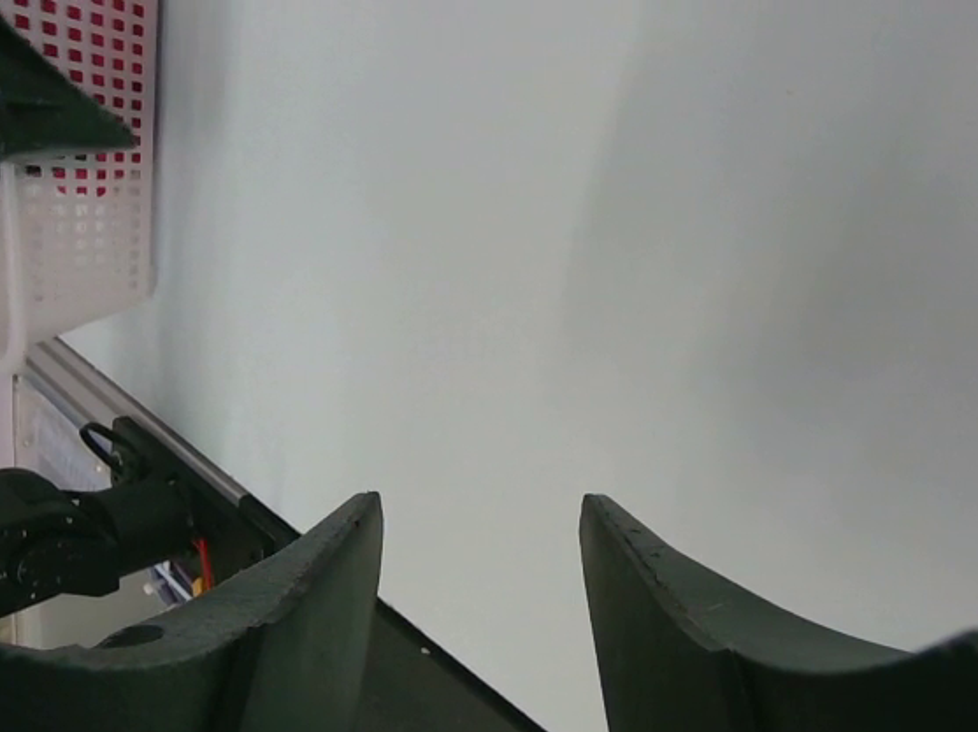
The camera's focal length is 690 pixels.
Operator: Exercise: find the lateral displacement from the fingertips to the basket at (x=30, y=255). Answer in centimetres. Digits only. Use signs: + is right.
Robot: -27.0
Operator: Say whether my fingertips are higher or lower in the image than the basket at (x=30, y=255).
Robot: lower
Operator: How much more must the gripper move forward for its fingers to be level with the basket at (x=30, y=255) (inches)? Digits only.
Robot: 10.0
